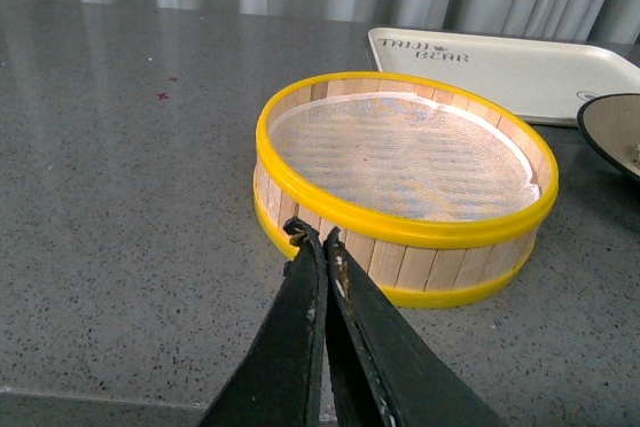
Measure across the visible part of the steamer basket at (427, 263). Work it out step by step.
True size: about 20.4 cm
Edge pixels: (258, 122), (533, 242)
Size in the image = sqrt((533 - 258)^2 + (242 - 122)^2) = 300 px
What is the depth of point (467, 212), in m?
0.322
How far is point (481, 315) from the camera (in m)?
0.286
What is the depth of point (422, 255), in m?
0.264
